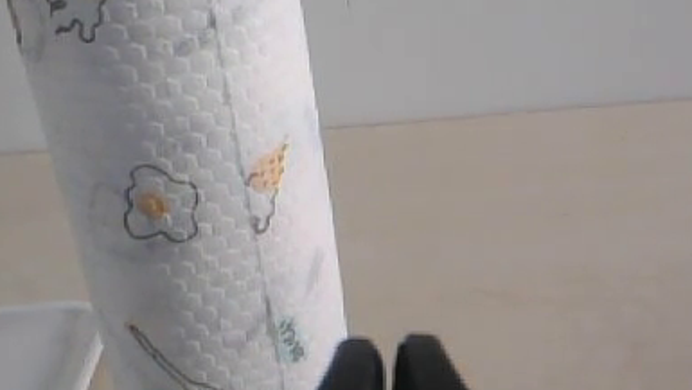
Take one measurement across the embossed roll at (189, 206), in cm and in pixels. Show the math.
Physical span: about 7.6 cm
Opposite edges: (75, 237), (324, 170)
Span in pixels = sqrt((324 - 75)^2 + (237 - 170)^2) = 258 px
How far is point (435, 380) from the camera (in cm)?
10.2
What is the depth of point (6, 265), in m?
0.561
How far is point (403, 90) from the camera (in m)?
0.700
